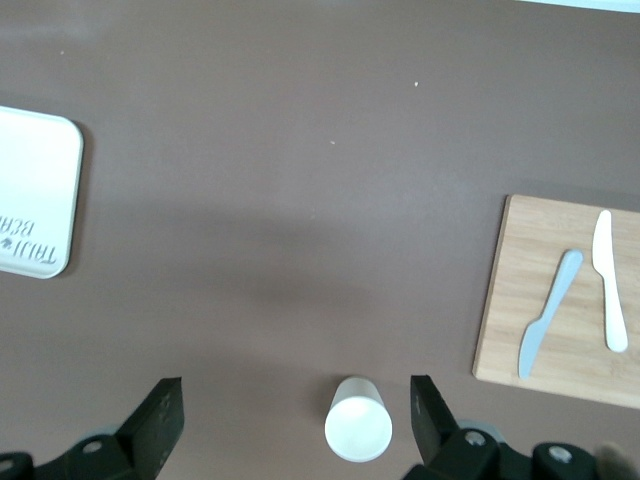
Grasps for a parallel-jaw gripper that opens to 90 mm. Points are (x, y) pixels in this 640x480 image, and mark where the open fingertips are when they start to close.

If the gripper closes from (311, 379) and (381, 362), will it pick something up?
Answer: No

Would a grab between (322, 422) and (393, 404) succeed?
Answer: Yes

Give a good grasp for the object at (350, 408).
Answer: [[320, 415], [394, 415]]

